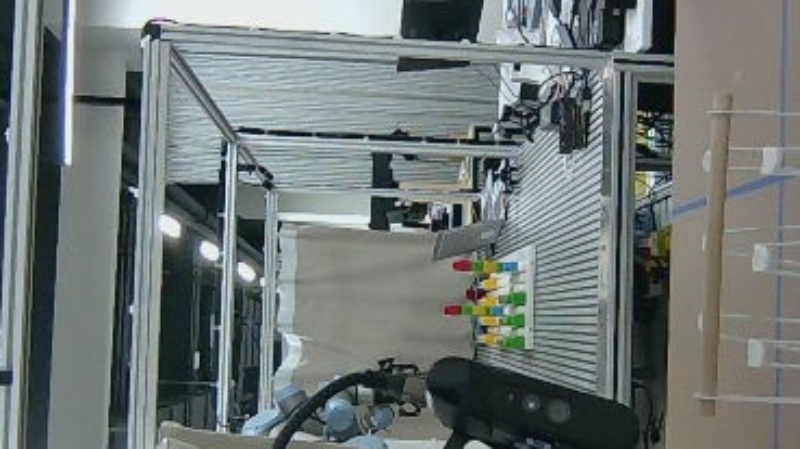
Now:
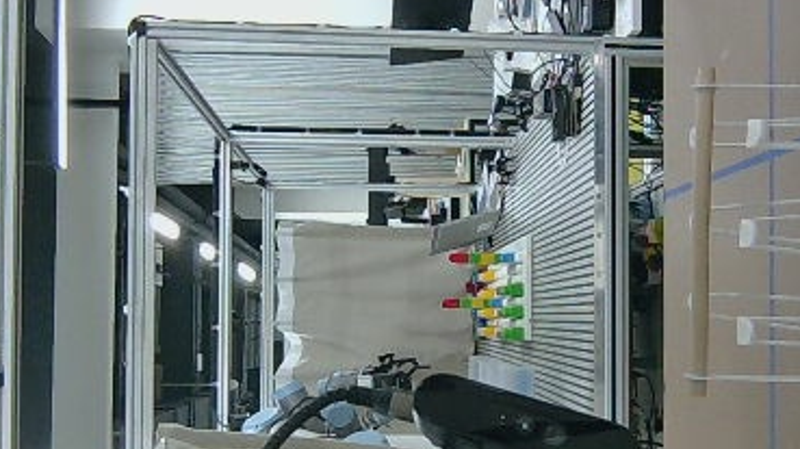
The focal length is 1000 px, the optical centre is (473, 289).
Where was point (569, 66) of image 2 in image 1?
[577, 79]
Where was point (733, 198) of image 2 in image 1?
[746, 222]
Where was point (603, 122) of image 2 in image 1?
[611, 136]
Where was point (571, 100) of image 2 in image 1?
[579, 113]
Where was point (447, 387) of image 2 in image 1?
moved
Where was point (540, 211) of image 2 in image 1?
[545, 222]
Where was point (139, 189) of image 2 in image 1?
[148, 190]
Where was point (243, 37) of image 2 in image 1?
[255, 43]
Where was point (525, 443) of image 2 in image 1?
moved
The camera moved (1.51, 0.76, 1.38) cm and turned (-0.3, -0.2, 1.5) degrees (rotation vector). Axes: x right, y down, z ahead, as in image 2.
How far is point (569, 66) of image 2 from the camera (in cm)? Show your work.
Same point in image 1: (577, 79)
Lens distortion: small
Without the rotation = (577, 79) rotated by (0.3, 0.2, -1.5) degrees = (575, 71)
Shift in x = 575 − 569 = 6 px, too small to triangulate
Estimated depth ≈ 226.6 cm
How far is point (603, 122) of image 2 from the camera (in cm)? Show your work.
Same point in image 1: (611, 136)
Lens distortion: small
Without the rotation = (611, 136) rotated by (0.3, 0.2, -1.5) degrees = (611, 127)
Shift in x = 611 − 603 = 8 px, too small to triangulate
Estimated depth ≈ 206.8 cm
